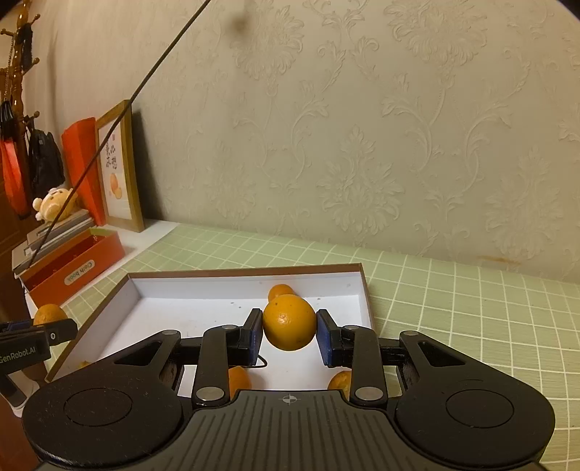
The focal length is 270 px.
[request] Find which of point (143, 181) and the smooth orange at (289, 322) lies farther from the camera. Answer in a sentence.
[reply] Of the two, point (143, 181) and the smooth orange at (289, 322), the farther is point (143, 181).
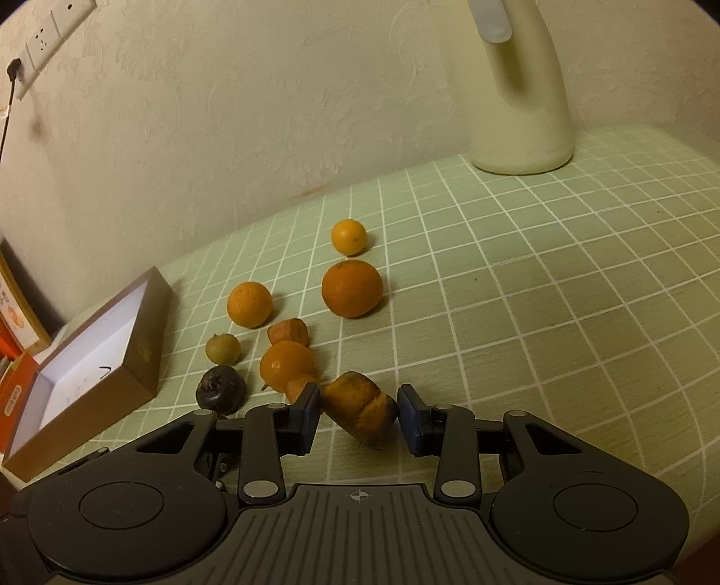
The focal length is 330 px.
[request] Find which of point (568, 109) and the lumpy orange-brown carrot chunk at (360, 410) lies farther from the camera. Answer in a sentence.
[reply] Of the two, point (568, 109) and the lumpy orange-brown carrot chunk at (360, 410), the farther is point (568, 109).
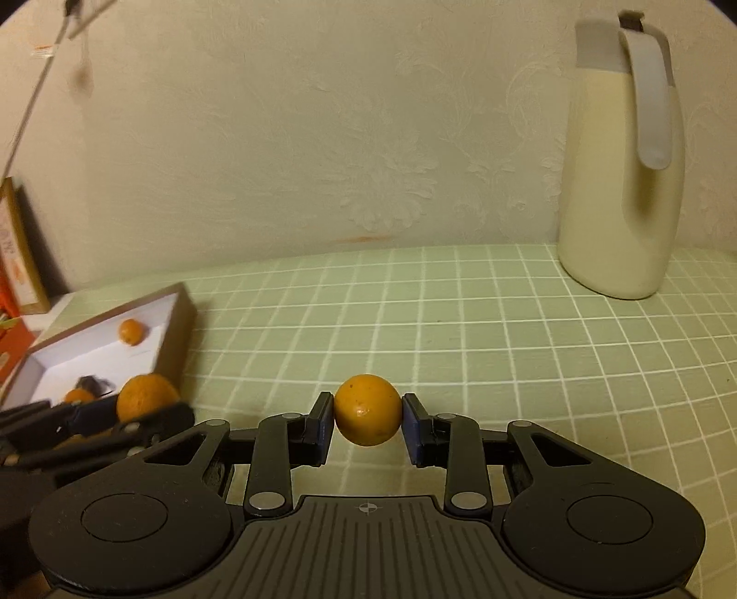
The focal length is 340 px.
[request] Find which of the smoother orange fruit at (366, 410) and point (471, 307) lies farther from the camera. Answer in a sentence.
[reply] Of the two, the smoother orange fruit at (366, 410) and point (471, 307), the farther is point (471, 307).
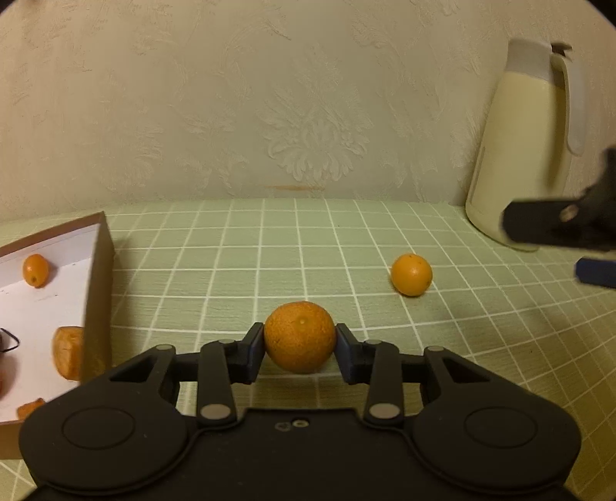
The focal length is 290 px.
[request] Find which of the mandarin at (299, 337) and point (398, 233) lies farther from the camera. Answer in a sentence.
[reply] Of the two, the mandarin at (299, 337) and point (398, 233), the farther is point (398, 233).
